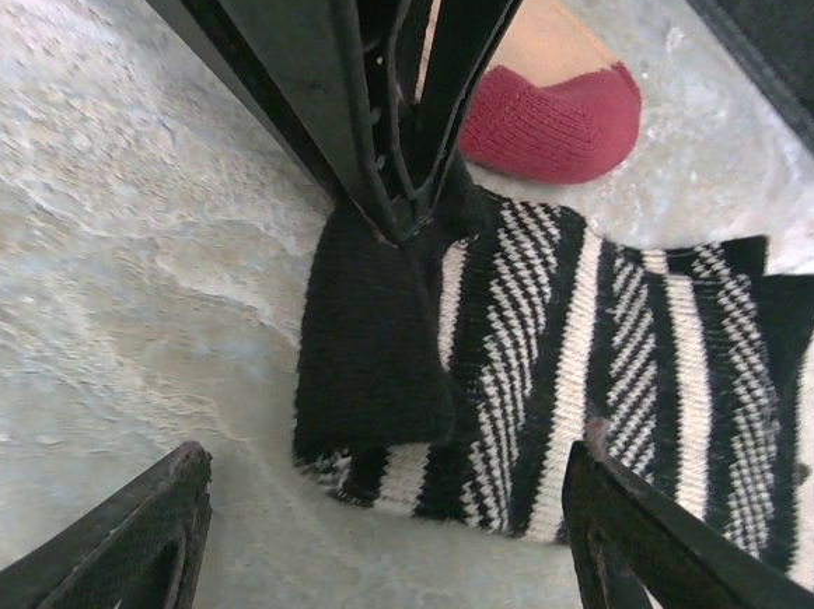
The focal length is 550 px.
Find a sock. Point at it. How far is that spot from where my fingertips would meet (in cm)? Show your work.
Where the fingertips would meet: pixel (387, 473), depth ≈ 9.5 cm
Sock: pixel (461, 356), depth ≈ 12.9 cm
Ahead = object depth - fingertip depth = 12.9 - 9.5 = 3.4 cm
Right of the fingertips ≈ 1.8 cm
Down from the fingertips ≈ -1.5 cm
Total distance = √(ahead² + right² + down²) = √(3.4² + 1.8² + (-1.5)²) = 4.1 cm
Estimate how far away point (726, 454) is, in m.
0.15
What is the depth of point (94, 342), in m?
0.11
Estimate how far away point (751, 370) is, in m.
0.17
